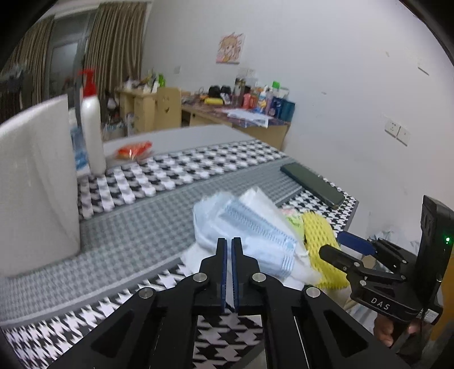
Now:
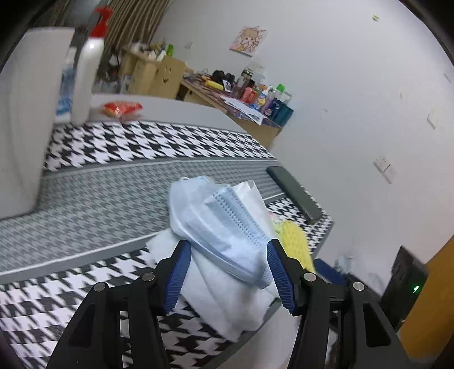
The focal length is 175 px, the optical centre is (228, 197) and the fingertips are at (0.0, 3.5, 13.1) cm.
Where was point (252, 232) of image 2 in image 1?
[265, 230]
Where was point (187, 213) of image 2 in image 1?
[207, 227]
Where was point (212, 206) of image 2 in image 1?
[224, 217]
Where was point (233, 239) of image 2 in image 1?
[249, 239]
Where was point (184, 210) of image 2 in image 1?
[204, 225]
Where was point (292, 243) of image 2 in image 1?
[315, 232]
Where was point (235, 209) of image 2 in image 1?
[244, 214]
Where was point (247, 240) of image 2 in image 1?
[263, 238]
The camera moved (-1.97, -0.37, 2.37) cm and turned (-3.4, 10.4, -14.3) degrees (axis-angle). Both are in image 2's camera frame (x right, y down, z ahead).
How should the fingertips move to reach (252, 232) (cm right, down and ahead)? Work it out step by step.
Match in image 1: (265, 230)
Lens distortion: small
With the camera's turn undone = (265, 230) rotated by (3.4, -10.4, 14.3) degrees = (225, 223)
Disparity in x = 225 - 252 = -27 px
Pixels from centre = 225 - 228 = -3 px
Depth = (focal length * move right - pixels from centre * move ahead) / disparity = (175 * (-1.97) - (-3) * 2.37) / (-27) = (-344.75 - (-7.11)) / (-27) = -337.64 / (-27) = 12.5 cm
Right of the camera = (x - centre x) * depth / focal length = (252 - 228) * 12.5 / 175 = 1.7 cm
Down from the camera = (y - centre y) * depth / focal length = (232 - 197) * 12.5 / 175 = 2.5 cm
From the fingertips = (right, down, depth) - fingertips = (1.7, 2.5, 12.5) - (0.0, 3.5, 13.1) = (1.7, -1.0, -0.6) cm
Between the fingers? maybe
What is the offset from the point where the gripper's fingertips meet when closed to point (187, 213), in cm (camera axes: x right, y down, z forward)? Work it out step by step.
Match in image 1: (207, 227)
Lens distortion: small
With the camera's turn undone = (207, 227) rotated by (3.4, -10.4, 14.3) degrees = (168, 207)
Disparity in x = 168 - 187 = -19 px
Pixels from centre = 168 - 228 = -60 px
Depth = (focal length * move right - pixels from centre * move ahead) / disparity = (175 * (-1.97) - (-60) * 2.37) / (-19) = (-344.75 - (-142.2)) / (-19) = -202.55 / (-19) = 10.7 cm
Right of the camera = (x - centre x) * depth / focal length = (187 - 228) * 10.7 / 175 = -2.5 cm
Down from the camera = (y - centre y) * depth / focal length = (213 - 197) * 10.7 / 175 = 1.0 cm
From the fingertips = (right, down, depth) - fingertips = (-2.5, 1.0, 10.7) - (0.0, 3.5, 13.1) = (-2.5, -2.5, -2.4) cm
Between the fingers? no
